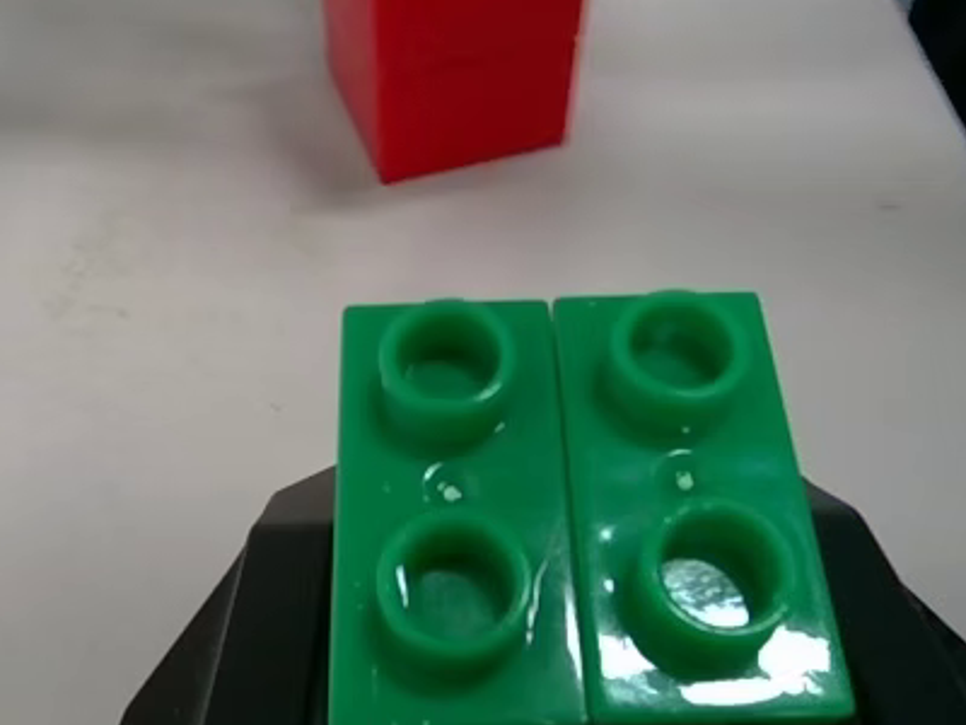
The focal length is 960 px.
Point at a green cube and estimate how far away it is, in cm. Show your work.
Position in the image: (457, 689)
Opposite edges: (336, 546), (568, 546)
Apparent size = 568 - 336 = 232 px
Actual size ~ 1.6 cm
Distance = focal length * actual size / apparent size = 960 * 1.6 / 232 = 6.6 cm
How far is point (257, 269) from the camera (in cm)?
13.2
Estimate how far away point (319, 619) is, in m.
0.071
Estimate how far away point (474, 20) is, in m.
0.125
